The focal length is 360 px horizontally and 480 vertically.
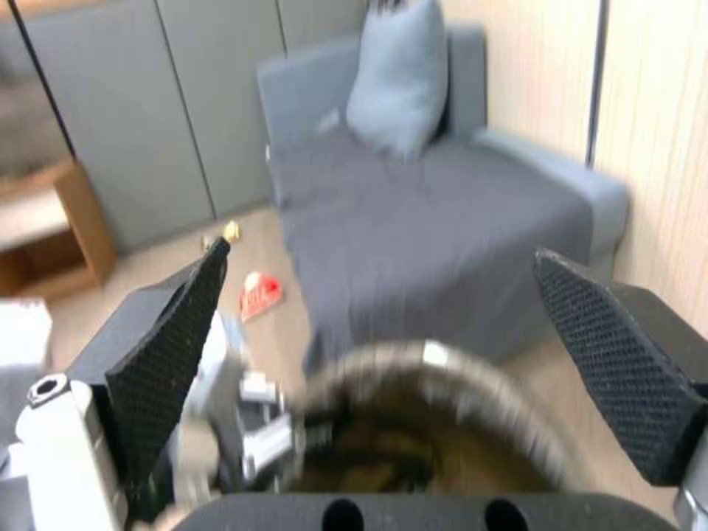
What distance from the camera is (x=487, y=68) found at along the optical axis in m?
1.237

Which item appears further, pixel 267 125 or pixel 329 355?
pixel 267 125

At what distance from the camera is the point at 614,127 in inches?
33.90

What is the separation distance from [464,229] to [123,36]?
1521 mm

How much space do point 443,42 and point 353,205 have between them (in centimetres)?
52.1

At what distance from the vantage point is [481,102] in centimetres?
126.9

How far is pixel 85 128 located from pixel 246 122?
669 millimetres

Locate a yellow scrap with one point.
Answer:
[230,231]

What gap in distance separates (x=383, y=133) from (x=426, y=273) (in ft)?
2.217

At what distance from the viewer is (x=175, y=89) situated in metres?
1.605

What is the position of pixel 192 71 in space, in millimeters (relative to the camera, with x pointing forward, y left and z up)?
(1609, 738, 657)

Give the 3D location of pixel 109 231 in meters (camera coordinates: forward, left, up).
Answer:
(1.699, 1.172, 0.128)

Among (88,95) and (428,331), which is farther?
(88,95)

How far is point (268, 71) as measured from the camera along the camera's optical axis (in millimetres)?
1686

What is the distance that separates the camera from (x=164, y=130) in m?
1.646

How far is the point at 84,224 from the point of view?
60.88 inches

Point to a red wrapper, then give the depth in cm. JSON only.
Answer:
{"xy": [259, 293], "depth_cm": 138.8}

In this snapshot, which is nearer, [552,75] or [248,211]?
[552,75]

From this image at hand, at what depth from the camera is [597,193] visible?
821mm
